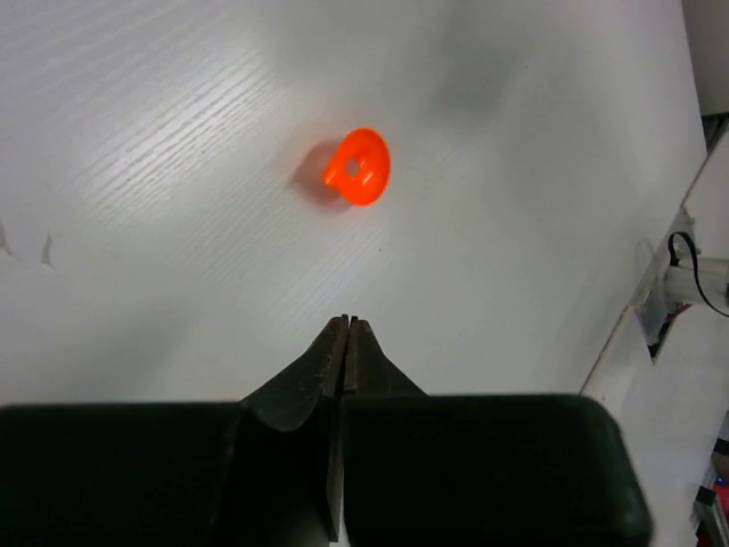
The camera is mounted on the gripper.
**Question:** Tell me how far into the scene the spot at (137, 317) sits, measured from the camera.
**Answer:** Around 230 mm.

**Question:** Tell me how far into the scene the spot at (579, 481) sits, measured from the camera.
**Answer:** Around 31 mm.

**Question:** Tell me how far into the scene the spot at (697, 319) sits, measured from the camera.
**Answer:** Around 732 mm.

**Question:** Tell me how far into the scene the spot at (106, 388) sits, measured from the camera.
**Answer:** Around 225 mm.

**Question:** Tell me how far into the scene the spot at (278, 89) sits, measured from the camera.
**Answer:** Around 263 mm.

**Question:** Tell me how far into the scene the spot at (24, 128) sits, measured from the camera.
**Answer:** Around 195 mm.

